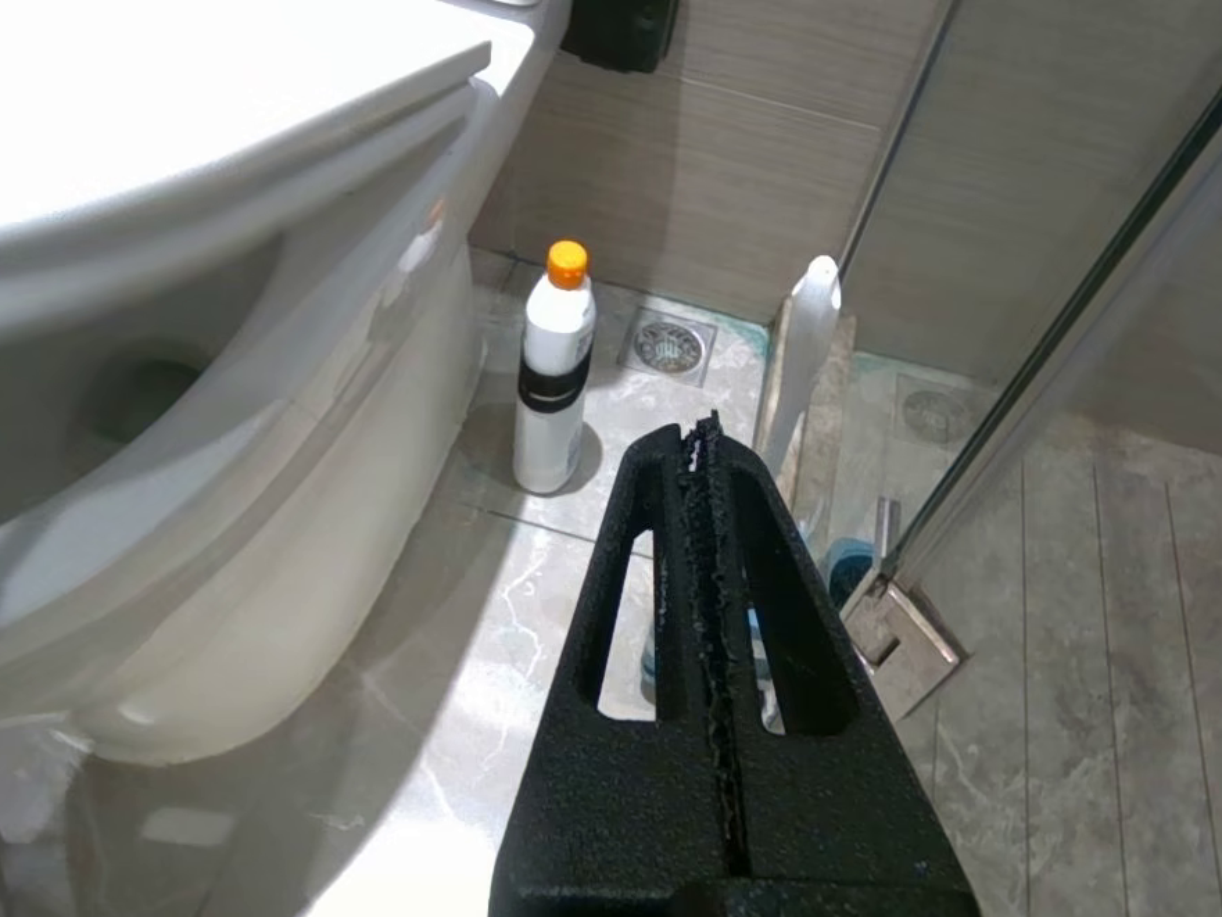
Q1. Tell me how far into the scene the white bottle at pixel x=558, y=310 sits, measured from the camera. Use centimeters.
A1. Approximately 71.8 cm

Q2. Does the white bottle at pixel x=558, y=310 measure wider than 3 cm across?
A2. Yes

